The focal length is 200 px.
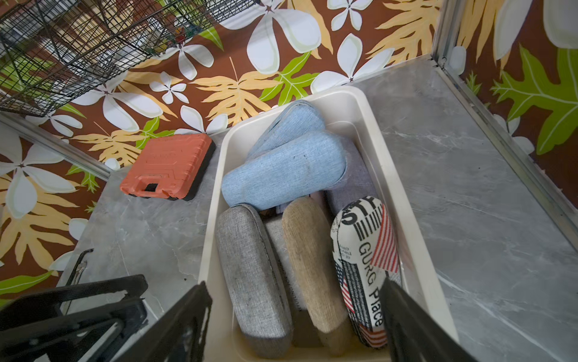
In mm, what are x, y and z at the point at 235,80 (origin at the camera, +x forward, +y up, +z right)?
(572, 261, -148)

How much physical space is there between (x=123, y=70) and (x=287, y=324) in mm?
499

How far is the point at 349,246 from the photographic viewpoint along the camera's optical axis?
0.171 metres

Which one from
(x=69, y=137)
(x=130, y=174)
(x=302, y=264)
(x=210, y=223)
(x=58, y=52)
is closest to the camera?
(x=302, y=264)

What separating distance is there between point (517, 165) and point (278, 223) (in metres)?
0.400

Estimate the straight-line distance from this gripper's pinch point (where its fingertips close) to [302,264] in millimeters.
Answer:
108

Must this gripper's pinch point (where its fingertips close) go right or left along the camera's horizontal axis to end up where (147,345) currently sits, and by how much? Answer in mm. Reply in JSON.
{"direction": "left", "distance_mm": 45}

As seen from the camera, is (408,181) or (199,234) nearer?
(408,181)

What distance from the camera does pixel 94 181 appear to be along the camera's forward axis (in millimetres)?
787

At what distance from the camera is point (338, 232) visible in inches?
6.98

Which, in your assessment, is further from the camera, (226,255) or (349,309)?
(226,255)

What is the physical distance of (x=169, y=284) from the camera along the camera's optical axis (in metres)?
0.451

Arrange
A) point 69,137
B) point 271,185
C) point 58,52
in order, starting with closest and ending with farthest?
point 271,185 < point 58,52 < point 69,137

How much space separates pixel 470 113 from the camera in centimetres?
39.8

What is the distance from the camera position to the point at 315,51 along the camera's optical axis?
521mm

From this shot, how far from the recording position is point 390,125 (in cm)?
44.8

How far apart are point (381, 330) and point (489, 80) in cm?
51.2

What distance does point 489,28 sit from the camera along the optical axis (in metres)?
0.389

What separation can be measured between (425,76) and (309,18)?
0.302m

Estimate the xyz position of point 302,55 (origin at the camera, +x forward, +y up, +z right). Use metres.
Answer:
(0.528, 0.302, 0.038)

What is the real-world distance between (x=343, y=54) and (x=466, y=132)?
1.082ft

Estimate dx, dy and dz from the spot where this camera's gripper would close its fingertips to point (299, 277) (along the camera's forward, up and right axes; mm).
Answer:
(110, -40, 11)

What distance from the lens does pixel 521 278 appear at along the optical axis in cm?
26.4

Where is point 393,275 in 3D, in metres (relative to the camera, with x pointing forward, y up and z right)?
(0.201, -0.088, 0.105)

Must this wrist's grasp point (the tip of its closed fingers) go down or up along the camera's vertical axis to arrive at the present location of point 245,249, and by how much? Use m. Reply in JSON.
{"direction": "down", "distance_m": 0.021}

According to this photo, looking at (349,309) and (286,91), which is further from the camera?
(286,91)

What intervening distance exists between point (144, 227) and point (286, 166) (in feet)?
1.807
